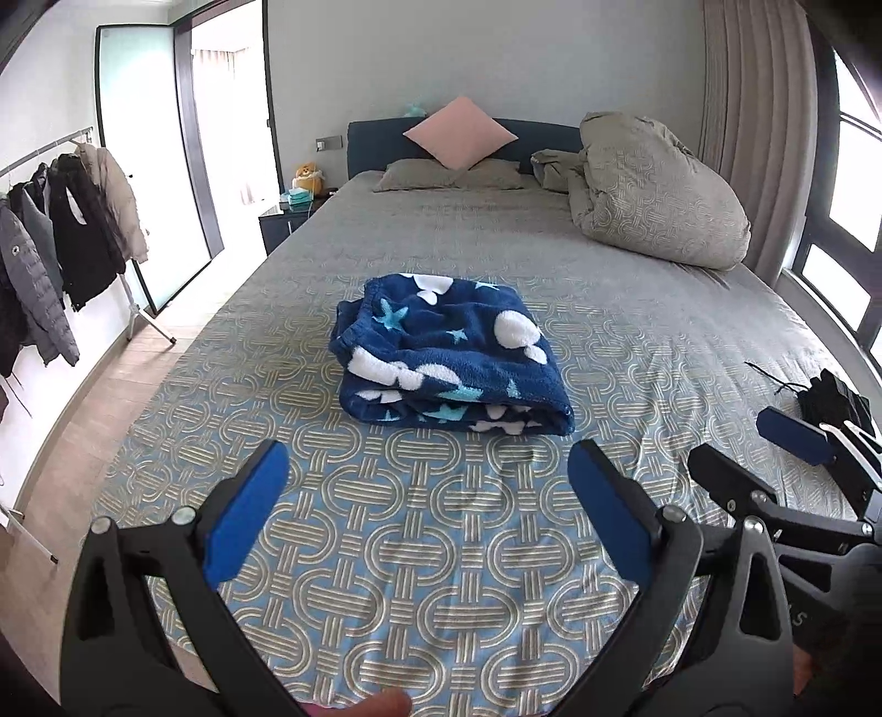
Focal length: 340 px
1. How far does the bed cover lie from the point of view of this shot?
It's about 280 mm away.
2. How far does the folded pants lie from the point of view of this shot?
It's about 377 mm away.
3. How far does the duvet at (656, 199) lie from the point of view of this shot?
It's about 761 mm away.
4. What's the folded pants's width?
Around 271 mm, I'd say.
